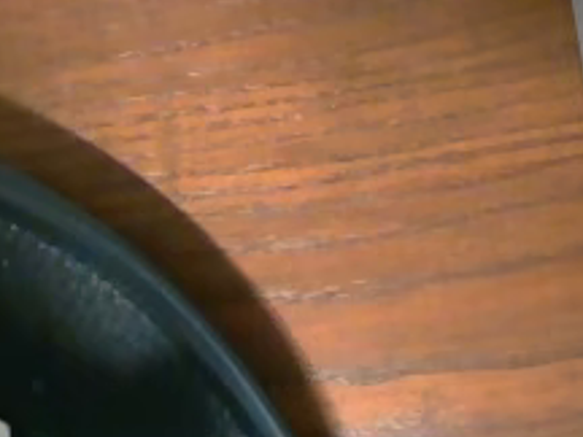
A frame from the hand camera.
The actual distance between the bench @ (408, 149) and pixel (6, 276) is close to 12.7 cm.
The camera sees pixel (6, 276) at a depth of 27.1 cm.
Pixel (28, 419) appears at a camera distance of 26.9 cm.
